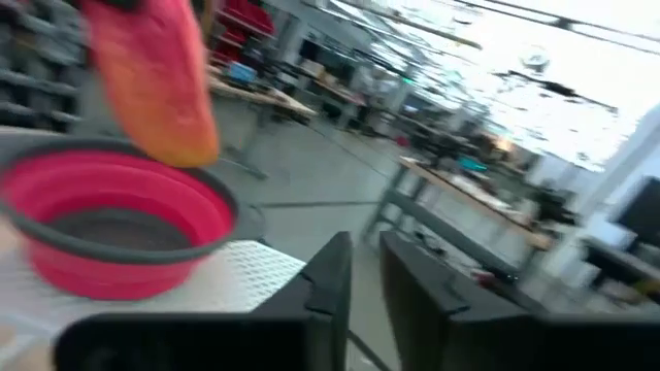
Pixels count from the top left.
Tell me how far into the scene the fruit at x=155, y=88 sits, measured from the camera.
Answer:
Close to 7.2 inches.
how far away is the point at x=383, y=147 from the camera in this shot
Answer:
The camera is 216.4 inches from the point at x=383, y=147.
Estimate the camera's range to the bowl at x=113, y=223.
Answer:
14.0 inches, roughly.
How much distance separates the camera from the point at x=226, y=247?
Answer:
Close to 16.2 inches.
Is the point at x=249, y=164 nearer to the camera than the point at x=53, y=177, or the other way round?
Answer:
The point at x=53, y=177 is nearer the lens.
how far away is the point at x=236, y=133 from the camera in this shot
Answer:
Close to 158.2 inches.
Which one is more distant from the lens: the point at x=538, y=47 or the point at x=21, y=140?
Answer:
The point at x=538, y=47 is deeper.
